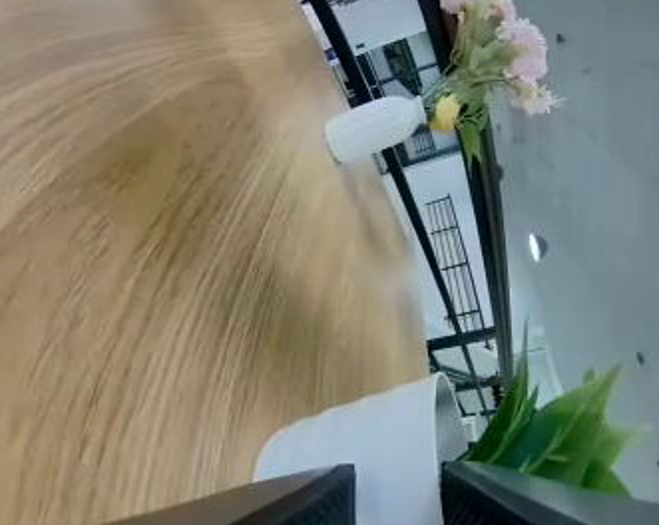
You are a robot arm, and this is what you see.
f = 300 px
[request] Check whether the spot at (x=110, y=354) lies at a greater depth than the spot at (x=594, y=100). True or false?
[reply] False
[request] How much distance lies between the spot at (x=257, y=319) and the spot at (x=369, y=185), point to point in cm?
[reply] 39.2 cm
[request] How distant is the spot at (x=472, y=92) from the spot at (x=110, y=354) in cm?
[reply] 41.7 cm
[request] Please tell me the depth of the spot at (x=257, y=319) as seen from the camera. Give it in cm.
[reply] 17.7 cm
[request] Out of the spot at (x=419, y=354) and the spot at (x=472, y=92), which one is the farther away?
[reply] The spot at (x=419, y=354)
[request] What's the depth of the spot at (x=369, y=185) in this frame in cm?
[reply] 51.6 cm
